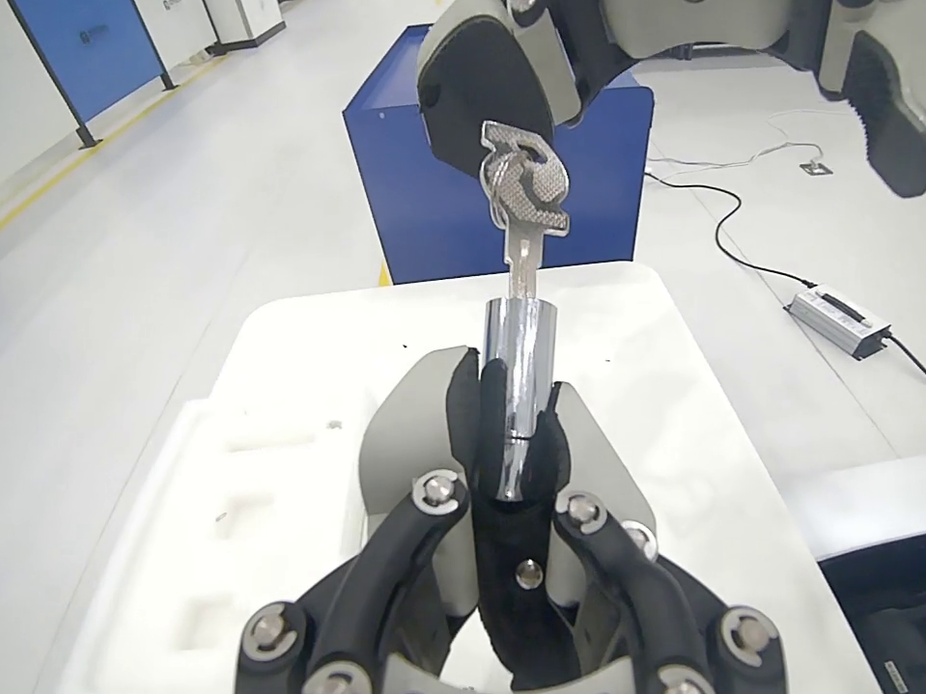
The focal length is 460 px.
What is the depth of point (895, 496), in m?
0.685
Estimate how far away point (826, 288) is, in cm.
148.0
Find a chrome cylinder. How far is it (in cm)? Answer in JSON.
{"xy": [520, 326], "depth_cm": 11.7}
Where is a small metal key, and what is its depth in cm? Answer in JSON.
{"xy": [524, 181], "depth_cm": 12.9}
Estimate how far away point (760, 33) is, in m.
0.137
